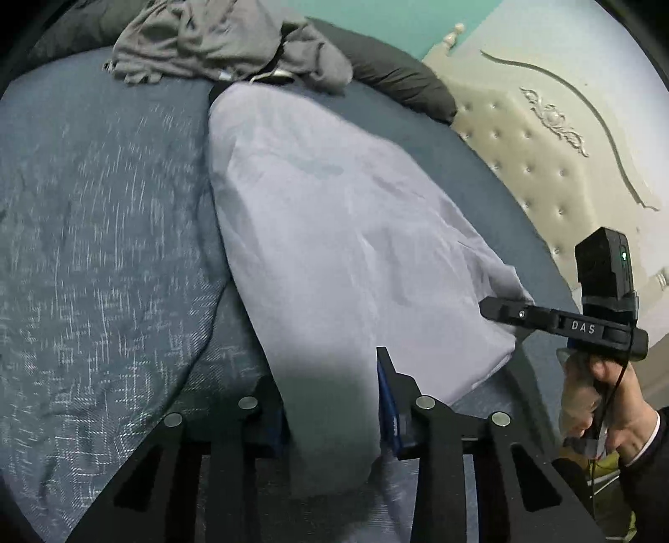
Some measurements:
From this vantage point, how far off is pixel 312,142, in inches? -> 7.5
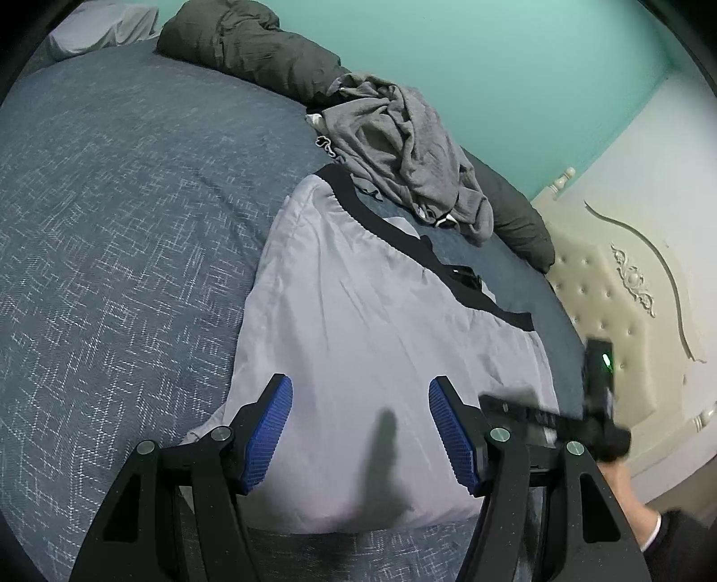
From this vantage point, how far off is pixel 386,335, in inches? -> 7.5
